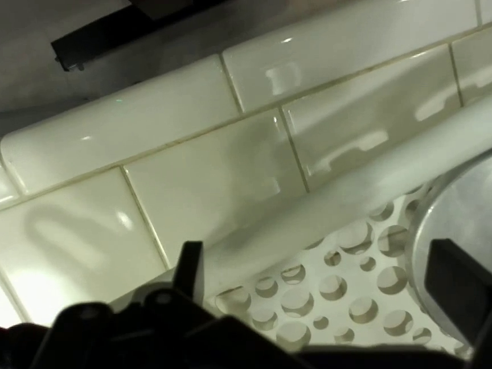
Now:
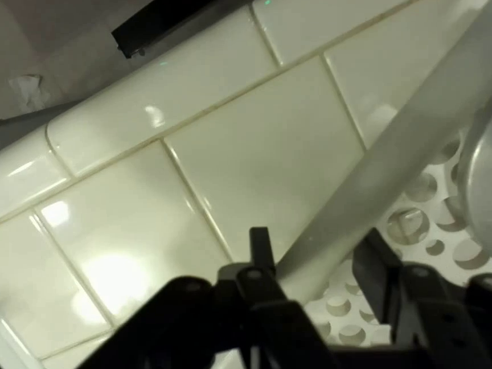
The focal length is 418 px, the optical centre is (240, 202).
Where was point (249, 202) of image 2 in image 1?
[201, 233]
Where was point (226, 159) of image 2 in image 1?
[182, 191]
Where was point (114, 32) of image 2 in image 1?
[53, 43]
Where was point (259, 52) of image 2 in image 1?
[224, 97]
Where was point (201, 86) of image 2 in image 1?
[167, 121]
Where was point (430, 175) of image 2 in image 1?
[363, 222]
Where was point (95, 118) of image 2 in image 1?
[55, 138]
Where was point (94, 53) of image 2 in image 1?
[28, 61]
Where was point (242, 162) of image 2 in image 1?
[198, 195]
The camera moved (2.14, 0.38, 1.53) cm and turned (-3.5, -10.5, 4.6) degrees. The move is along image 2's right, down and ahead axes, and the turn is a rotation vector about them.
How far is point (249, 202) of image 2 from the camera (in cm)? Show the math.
Same point in image 1: (201, 233)
Lens distortion: small
With the camera's turn undone = (201, 233) rotated by (3.5, 10.5, -4.6) degrees = (279, 207)
Shift in x = 279 - 249 = 30 px
Pixels from centre = 279 - 240 = 39 px
Depth = (focal length * move right - pixels from centre * move ahead) / shift = (418 * 2.14 - 39 * 1.53) / 30 = (894.52 - 59.67) / 30 = 834.85 / 30 = 27.8 cm
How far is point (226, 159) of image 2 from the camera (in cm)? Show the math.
Same point in image 1: (182, 191)
Lens distortion: small
With the camera's turn undone = (182, 191) rotated by (3.5, 10.5, -4.6) degrees = (257, 167)
Shift in x = 257 - 226 = 31 px
Pixels from centre = 257 - 240 = 17 px
Depth = (focal length * move right - pixels from centre * move ahead) / shift = (418 * 2.14 - 17 * 1.53) / 31 = (894.52 - 26.01) / 31 = 868.51 / 31 = 28.0 cm
